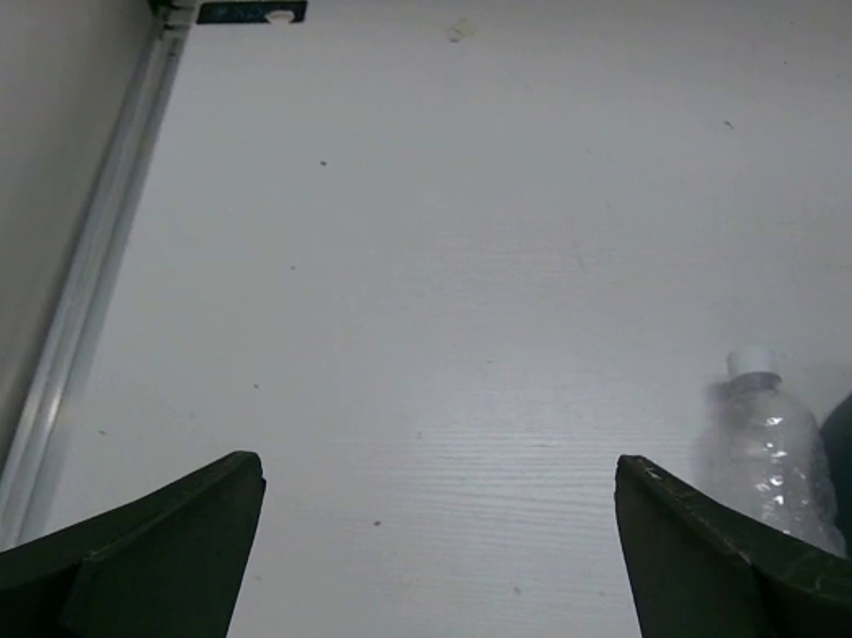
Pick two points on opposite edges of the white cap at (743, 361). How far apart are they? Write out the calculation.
True size ≈ 3.0 cm
Opposite edges: (727, 363), (775, 359)
Size in pixels = sqrt((775 - 727)^2 + (363 - 359)^2) = 48 px
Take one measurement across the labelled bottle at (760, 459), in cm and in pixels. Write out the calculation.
True size ≈ 7.1 cm
Opposite edges: (711, 471), (822, 445)
Size in pixels = sqrt((822 - 711)^2 + (471 - 445)^2) = 114 px
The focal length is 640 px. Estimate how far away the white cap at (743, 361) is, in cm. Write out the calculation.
Distance from the camera = focal length * true size / size in pixels = 640 * 3.0 / 48 = 40.0 cm
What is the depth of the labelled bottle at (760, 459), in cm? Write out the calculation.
Distance from the camera = focal length * true size / size in pixels = 640 * 7.1 / 114 = 39.9 cm
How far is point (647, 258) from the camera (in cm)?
50.1
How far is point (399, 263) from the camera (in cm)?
50.8
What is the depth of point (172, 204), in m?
0.540
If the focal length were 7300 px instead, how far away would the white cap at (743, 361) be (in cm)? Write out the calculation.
Distance from the camera = focal length * true size / size in pixels = 7300 * 3.0 / 48 = 456.2 cm
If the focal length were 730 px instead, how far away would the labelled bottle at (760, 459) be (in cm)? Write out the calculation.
Distance from the camera = focal length * true size / size in pixels = 730 * 7.1 / 114 = 45.5 cm
